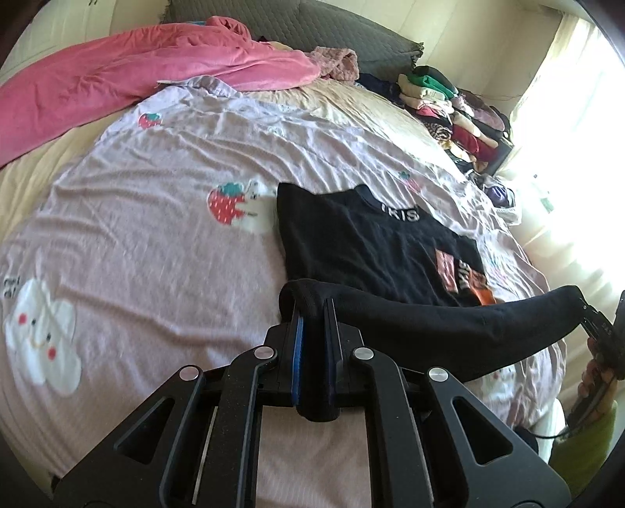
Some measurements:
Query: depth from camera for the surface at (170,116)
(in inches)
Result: Estimated at 15.4 in.
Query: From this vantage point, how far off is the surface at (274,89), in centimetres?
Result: 71.9 cm.
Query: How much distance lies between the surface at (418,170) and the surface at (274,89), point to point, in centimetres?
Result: Around 57.4 cm.
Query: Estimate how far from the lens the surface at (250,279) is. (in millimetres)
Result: Its depth is about 223 mm.
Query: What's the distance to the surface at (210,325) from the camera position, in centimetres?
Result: I'd estimate 17.8 cm.
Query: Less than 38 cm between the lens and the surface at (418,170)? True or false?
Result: false
